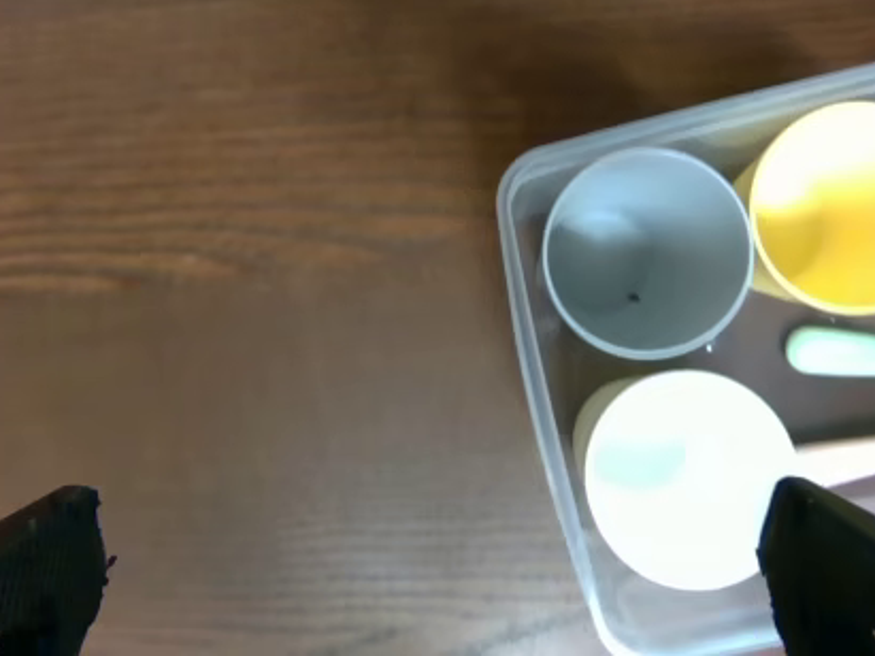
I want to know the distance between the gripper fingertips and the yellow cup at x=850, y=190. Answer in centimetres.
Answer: roughly 25.7 cm
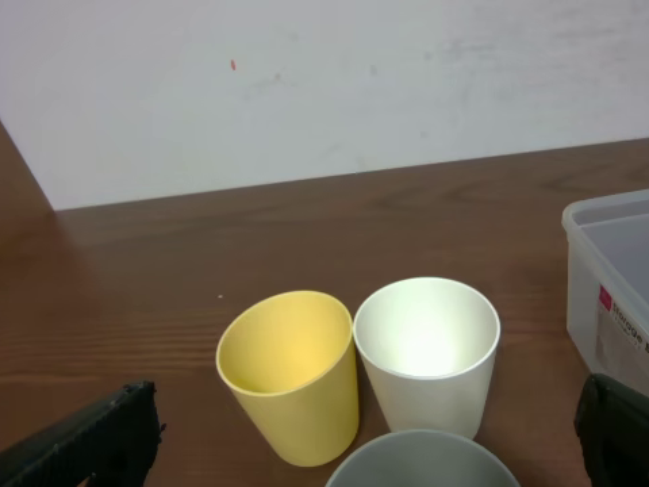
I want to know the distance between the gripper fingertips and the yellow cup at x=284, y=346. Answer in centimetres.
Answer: roughly 18.9 cm
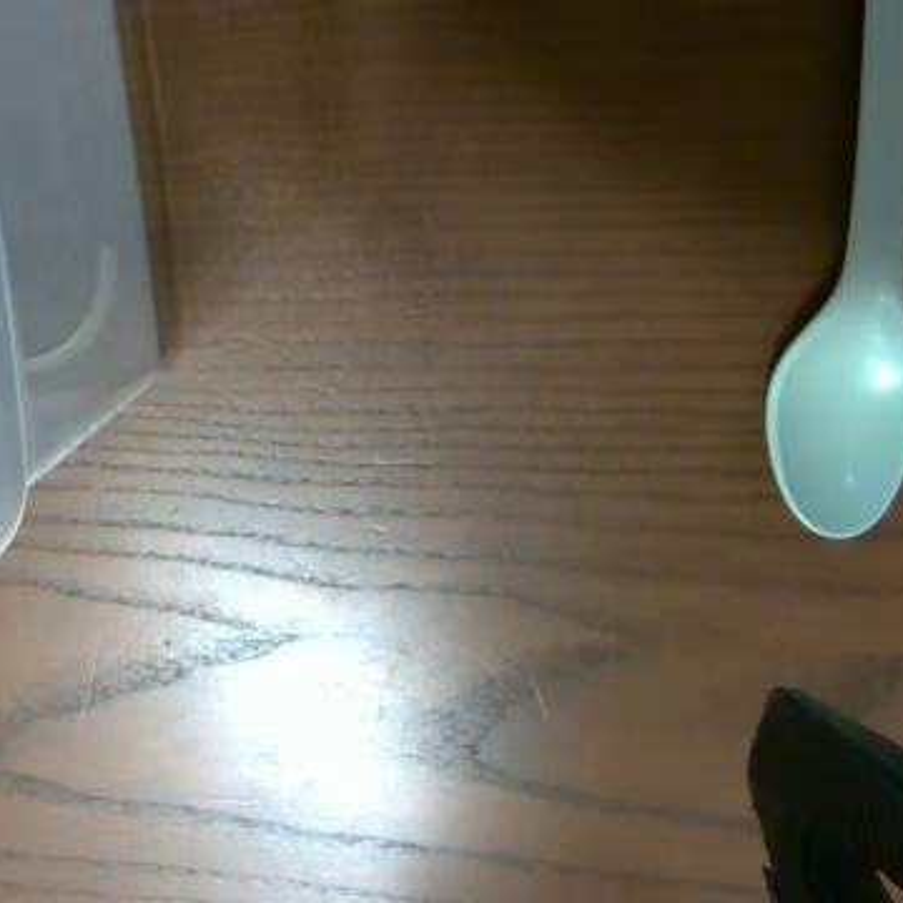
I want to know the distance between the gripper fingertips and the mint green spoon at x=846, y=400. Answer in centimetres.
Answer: roughly 14.6 cm
